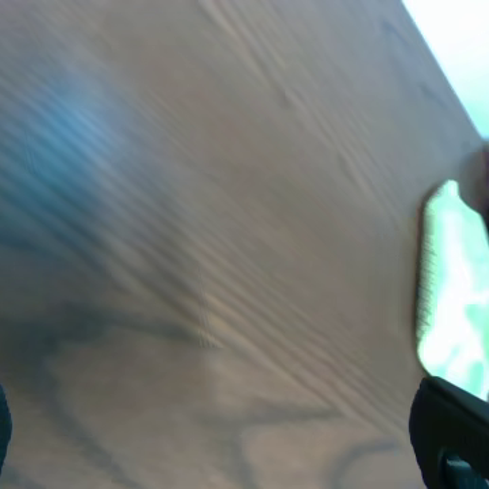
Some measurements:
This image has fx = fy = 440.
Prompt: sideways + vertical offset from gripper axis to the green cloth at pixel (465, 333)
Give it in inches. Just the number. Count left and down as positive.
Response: [-10.6, 8.0]

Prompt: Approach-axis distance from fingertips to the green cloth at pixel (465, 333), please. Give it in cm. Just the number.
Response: 29.1

